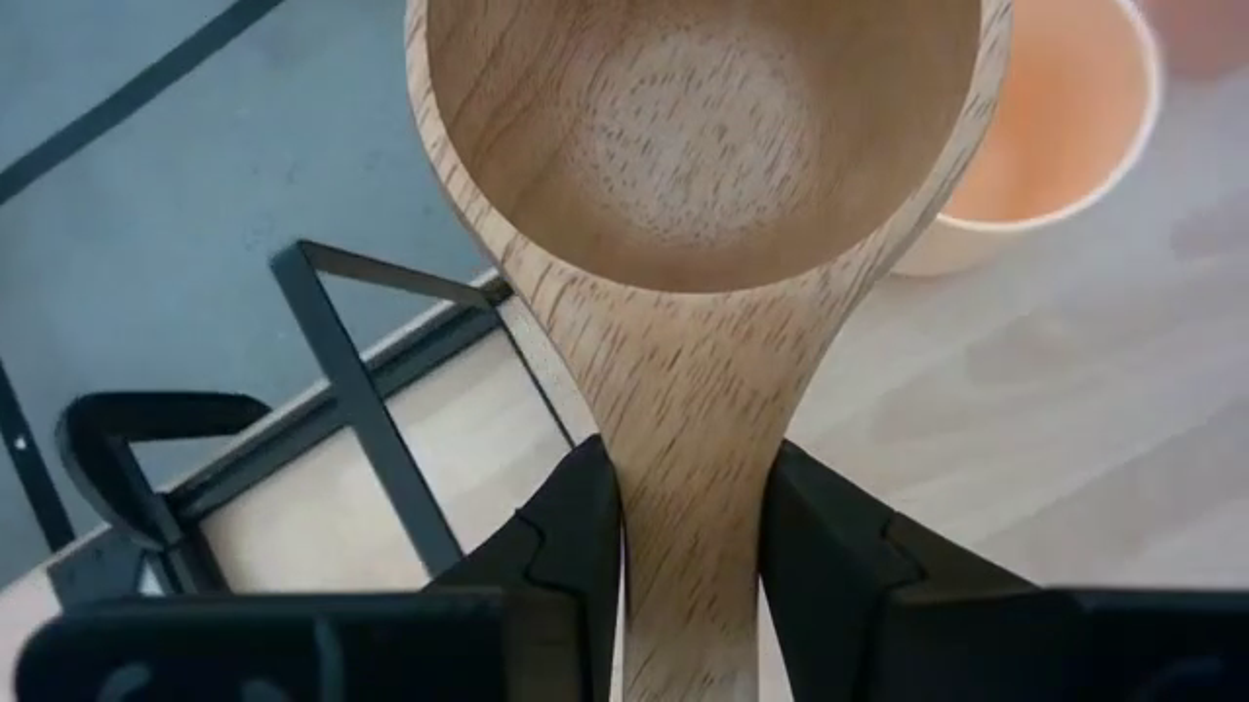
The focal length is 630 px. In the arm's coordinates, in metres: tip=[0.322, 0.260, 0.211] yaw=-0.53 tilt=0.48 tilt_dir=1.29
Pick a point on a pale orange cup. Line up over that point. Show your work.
Pale orange cup: pixel (1082, 88)
Going straight down, the gripper lands at: (687, 467)
Error right in the picture ≈ 0.121 m
Error up in the picture ≈ 0.114 m
Picture right, in the arm's axes = (cos(yaw), sin(yaw)) = (cos(-0.53), sin(-0.53)) = (0.863, -0.506)
Picture up, in the arm's axes = (-sin(yaw), cos(yaw)) = (0.506, 0.863)
Move = error right · picture right + error up · picture up = 0.121 · (0.863, -0.506) + 0.114 · (0.506, 0.863) = (0.162, 0.037) m
Target = tip + move = (0.322, 0.260) + (0.162, 0.037) = (0.484, 0.297) m
Length of the move = √(0.162² + 0.037²) = 0.166 m
Lined up before moving (within 0.02 m)? 0.166 ≥ 0.02, so no
